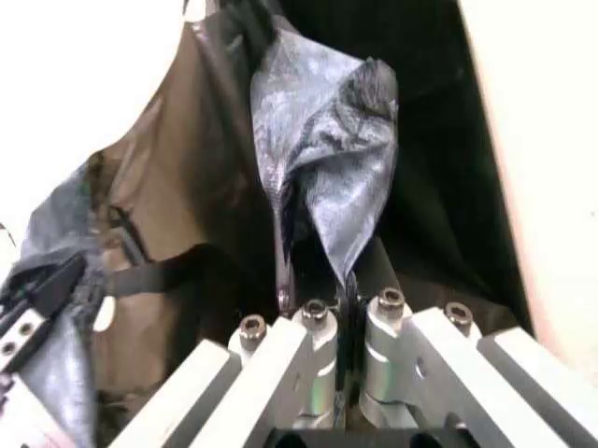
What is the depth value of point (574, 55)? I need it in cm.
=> 21.8 cm
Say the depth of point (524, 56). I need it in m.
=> 0.225 m
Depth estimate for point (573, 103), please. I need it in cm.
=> 22.7 cm
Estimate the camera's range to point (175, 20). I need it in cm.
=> 29.2 cm
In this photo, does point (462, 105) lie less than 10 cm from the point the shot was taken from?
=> no
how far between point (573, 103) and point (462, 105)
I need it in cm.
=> 8.7 cm
